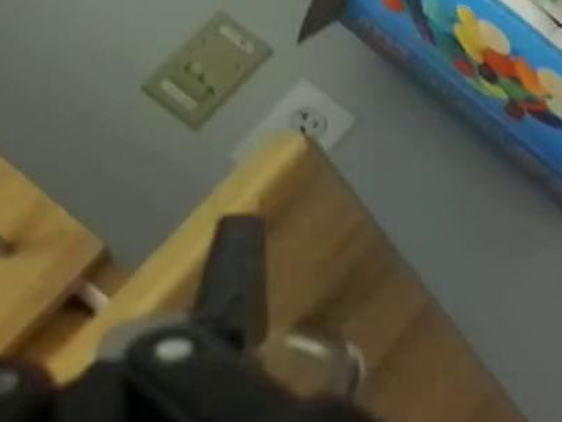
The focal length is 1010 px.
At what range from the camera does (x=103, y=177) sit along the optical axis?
0.908 m

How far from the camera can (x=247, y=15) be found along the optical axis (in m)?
0.975

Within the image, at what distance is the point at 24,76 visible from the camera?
947 millimetres

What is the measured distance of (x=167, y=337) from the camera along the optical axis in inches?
4.71

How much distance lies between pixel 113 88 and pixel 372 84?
9.52 inches

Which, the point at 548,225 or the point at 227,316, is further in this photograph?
the point at 548,225

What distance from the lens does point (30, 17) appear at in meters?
0.973

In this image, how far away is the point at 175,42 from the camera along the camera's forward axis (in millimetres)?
963

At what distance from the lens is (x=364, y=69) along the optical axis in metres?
0.951

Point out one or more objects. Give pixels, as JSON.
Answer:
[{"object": "open door", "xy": [402, 310]}]

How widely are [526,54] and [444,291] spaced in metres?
0.251

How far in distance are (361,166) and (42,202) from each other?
0.436 metres

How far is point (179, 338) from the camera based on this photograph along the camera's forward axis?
120 millimetres

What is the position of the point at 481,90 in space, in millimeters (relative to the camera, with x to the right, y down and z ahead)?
(156, -94, 776)

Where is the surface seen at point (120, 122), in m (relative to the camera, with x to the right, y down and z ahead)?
(-0.146, -0.082, 0.930)

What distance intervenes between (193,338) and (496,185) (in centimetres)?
81.4
